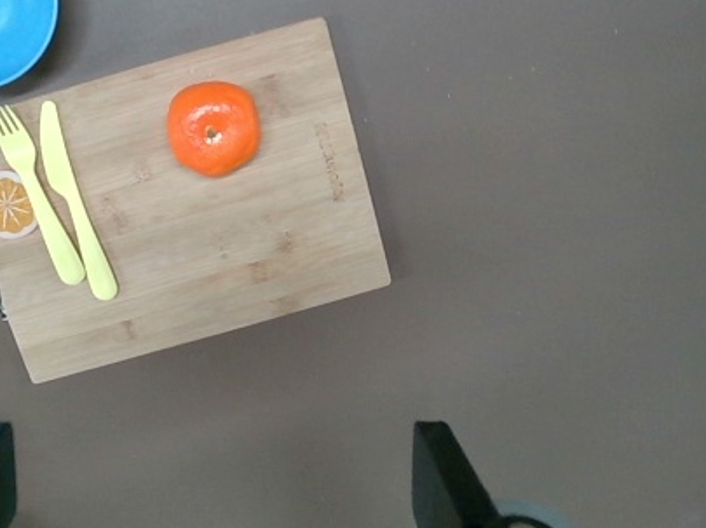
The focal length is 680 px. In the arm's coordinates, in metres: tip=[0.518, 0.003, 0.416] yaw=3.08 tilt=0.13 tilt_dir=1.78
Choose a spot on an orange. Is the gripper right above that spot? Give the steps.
Orange: at (211, 114)
Spot straight below the gripper: (227, 164)
Error right in the image ≈ -0.011 m
Error up in the image ≈ 0.038 m
Image right, in the arm's axes = (cos(yaw), sin(yaw)) = (cos(3.08), sin(3.08)) = (-0.998, 0.062)
Image up, in the arm's axes = (-sin(yaw), cos(yaw)) = (-0.062, -0.998)
Move = error right × image right + error up × image up = -0.011 × (-0.998, 0.062) + 0.038 × (-0.062, -0.998) = (0.009, -0.039) m
Goal = tip + move = (0.518, 0.003) + (0.009, -0.039) = (0.527, -0.036) m
Length of the move = √(0.009² + (-0.039)²) = 0.040 m
Lined up (within 0.02 m)? 0.040 ≥ 0.02, so no
